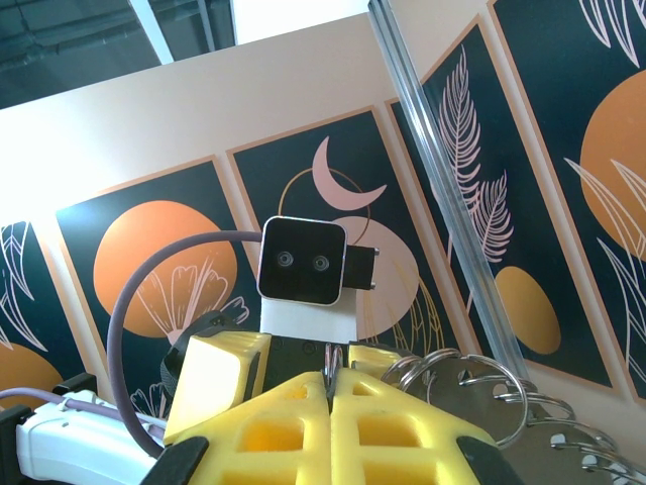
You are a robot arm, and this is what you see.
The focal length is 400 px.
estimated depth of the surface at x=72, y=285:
73 centimeters
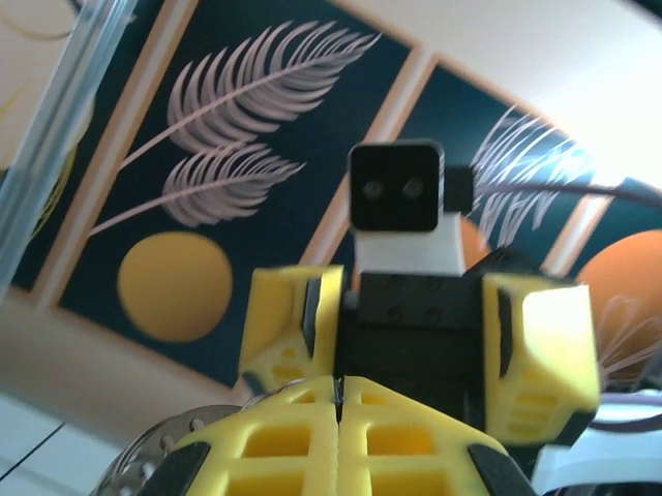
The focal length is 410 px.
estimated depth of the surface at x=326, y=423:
7 centimeters
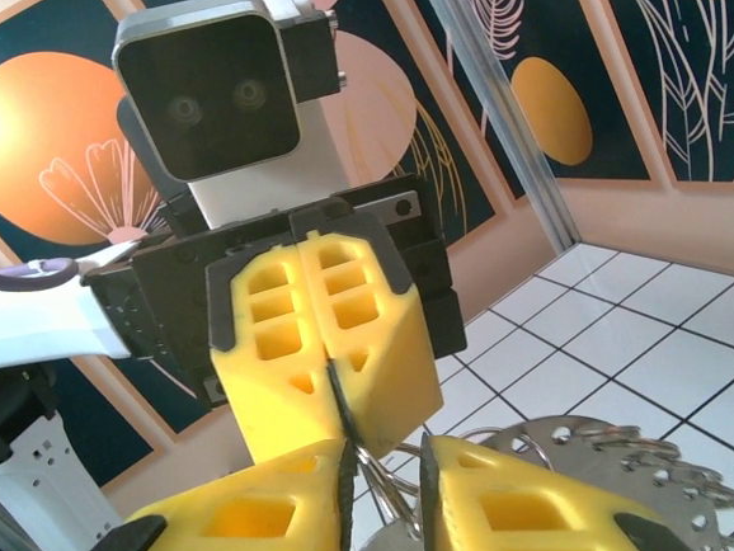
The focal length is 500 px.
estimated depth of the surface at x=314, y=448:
8 centimeters
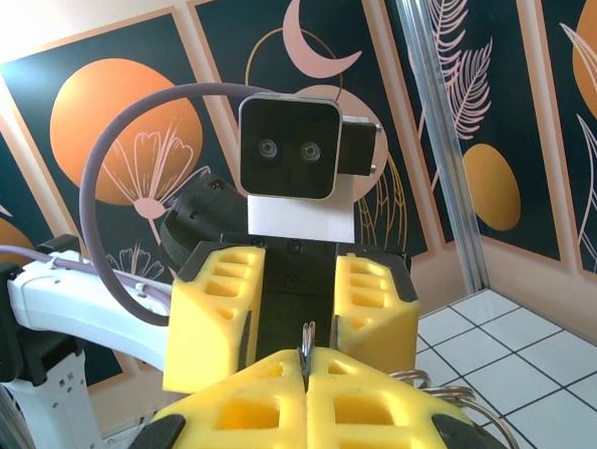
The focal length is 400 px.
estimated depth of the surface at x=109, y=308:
31 centimeters
